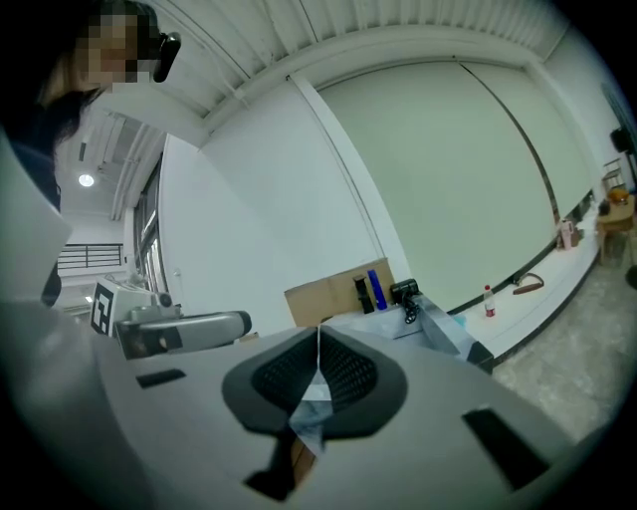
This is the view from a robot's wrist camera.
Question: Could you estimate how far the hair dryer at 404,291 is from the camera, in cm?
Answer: 57.7

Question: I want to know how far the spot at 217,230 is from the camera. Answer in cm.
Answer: 103.9

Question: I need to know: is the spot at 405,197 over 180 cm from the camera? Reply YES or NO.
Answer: NO.

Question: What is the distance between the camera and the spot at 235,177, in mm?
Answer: 985

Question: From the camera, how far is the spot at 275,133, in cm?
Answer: 88.7

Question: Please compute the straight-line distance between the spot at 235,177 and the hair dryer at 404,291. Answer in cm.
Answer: 130.4

